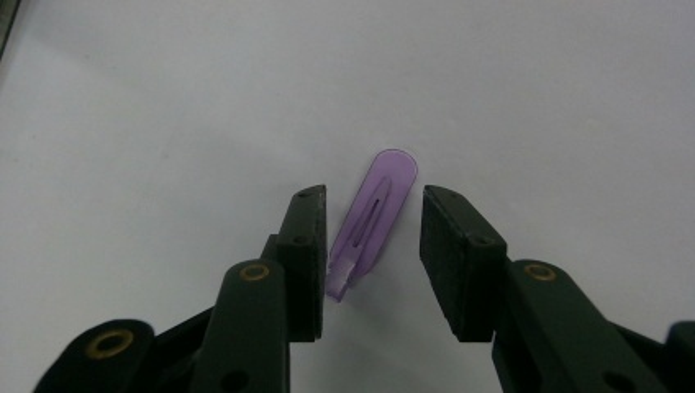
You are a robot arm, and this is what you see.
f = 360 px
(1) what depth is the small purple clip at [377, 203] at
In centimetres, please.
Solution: 11.9 cm
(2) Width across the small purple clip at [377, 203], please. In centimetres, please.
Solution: 1.4 cm
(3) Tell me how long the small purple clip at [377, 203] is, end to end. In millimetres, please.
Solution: 54 mm
